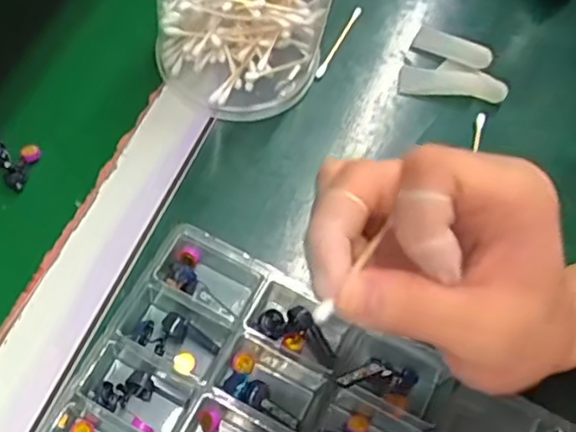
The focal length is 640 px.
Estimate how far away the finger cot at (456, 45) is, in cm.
44.5
